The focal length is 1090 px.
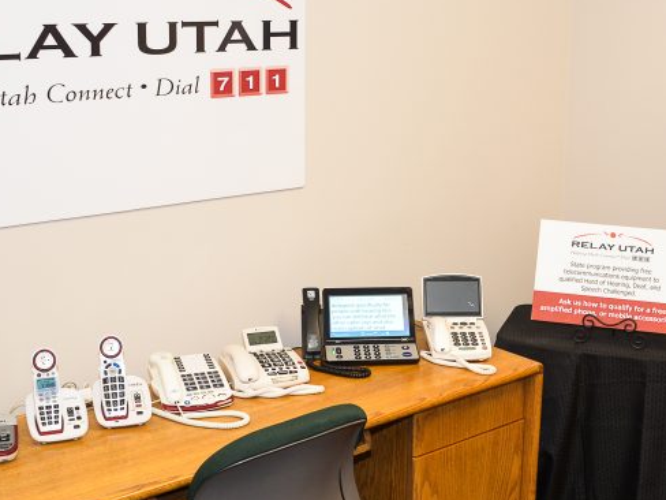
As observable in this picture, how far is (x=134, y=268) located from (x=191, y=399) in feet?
1.38

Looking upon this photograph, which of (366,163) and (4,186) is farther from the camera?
(366,163)

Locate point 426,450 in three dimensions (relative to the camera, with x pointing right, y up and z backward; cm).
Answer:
(25, -54, -297)

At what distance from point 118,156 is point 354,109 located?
0.77 meters

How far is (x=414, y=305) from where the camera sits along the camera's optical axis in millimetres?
3505

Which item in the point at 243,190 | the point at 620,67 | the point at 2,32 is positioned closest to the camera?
the point at 2,32

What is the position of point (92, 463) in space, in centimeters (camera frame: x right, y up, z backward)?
(-53, -48, -253)

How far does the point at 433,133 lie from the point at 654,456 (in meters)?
1.23

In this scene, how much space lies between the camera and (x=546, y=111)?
12.6 feet

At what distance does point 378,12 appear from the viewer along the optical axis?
329cm

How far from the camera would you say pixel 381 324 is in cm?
316

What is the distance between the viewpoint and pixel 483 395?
3.06 m

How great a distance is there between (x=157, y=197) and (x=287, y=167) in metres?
0.41

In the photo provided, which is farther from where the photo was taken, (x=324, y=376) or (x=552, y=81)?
(x=552, y=81)

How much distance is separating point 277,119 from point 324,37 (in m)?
0.28

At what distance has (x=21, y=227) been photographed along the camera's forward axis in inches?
109

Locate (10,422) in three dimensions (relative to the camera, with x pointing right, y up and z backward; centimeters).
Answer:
(-73, -39, -260)

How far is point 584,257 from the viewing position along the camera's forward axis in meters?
3.38

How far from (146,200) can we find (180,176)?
0.11 meters

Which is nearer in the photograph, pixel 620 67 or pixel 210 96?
pixel 210 96

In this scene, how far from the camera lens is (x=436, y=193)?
3.58 meters

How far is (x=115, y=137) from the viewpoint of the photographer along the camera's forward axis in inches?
112

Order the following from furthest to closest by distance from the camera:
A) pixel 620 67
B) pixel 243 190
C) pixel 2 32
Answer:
pixel 620 67, pixel 243 190, pixel 2 32
